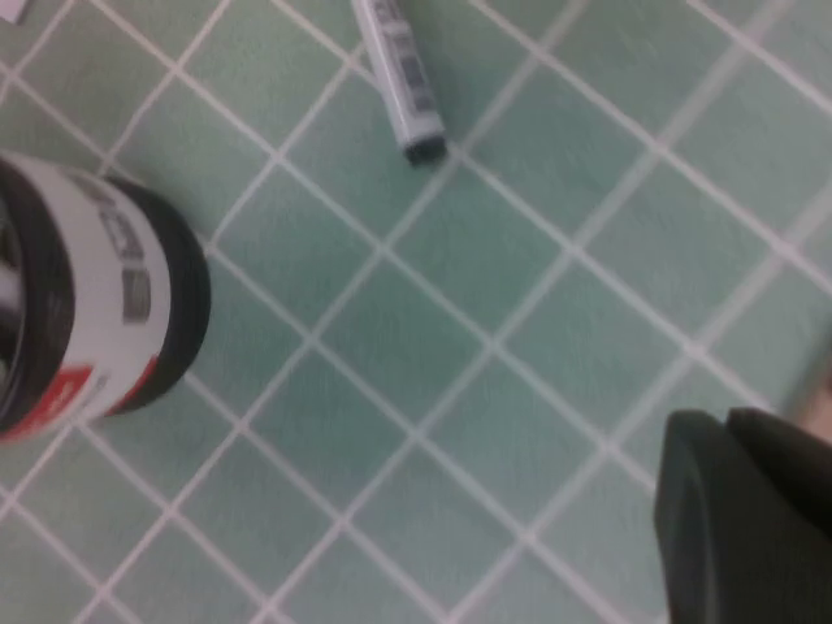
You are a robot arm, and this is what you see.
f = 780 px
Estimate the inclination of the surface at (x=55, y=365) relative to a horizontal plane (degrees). 88
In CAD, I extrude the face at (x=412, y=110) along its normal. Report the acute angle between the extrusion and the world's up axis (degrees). 12
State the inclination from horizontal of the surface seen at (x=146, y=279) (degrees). 89
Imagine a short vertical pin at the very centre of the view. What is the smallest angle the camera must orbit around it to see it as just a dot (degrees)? 8
